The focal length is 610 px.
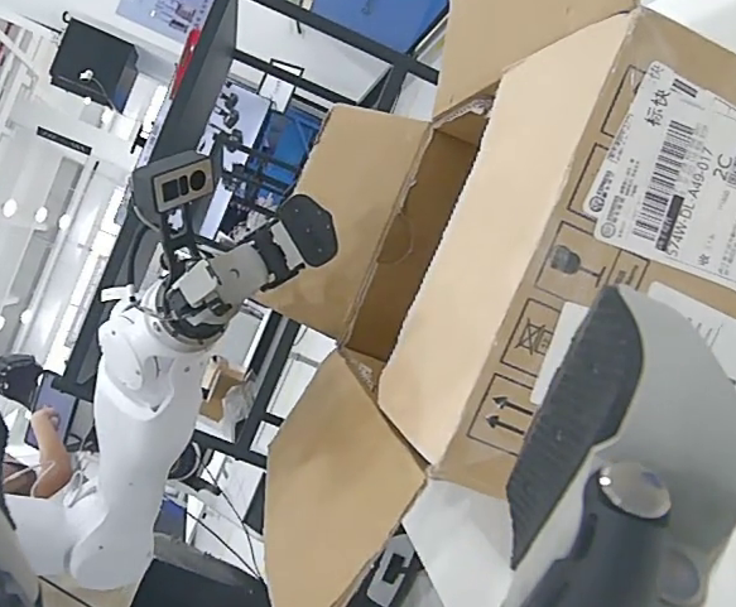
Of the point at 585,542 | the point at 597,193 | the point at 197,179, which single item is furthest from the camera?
the point at 197,179

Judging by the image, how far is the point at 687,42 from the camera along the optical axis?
27.7 cm

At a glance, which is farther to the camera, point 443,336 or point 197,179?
point 197,179

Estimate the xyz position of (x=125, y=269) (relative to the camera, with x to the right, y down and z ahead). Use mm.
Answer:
(-421, -49, 1026)

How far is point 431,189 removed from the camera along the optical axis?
59.8 cm

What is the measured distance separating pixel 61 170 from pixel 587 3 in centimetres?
596.7

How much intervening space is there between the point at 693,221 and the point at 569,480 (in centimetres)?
25.1

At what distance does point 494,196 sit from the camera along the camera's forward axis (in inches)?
13.35

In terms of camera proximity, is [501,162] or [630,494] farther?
[501,162]

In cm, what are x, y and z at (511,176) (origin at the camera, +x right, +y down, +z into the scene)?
(7.6, -6.5, 32.7)

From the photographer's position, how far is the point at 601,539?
0.239 ft

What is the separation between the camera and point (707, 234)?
0.29 meters

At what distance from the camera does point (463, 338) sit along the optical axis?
0.31 m

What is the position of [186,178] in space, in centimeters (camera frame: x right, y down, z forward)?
(-15.3, -10.1, 49.9)

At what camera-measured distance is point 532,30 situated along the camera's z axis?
0.37 meters

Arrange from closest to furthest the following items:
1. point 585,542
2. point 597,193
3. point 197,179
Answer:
point 585,542, point 597,193, point 197,179

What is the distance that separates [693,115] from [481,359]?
0.15 meters

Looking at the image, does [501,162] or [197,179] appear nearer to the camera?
[501,162]

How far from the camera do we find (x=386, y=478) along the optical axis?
0.33 metres

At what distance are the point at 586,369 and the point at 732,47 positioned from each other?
1.547ft

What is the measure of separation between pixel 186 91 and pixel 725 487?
1.07 meters

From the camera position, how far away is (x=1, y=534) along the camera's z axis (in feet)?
0.25

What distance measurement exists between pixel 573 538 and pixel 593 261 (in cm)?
23.2
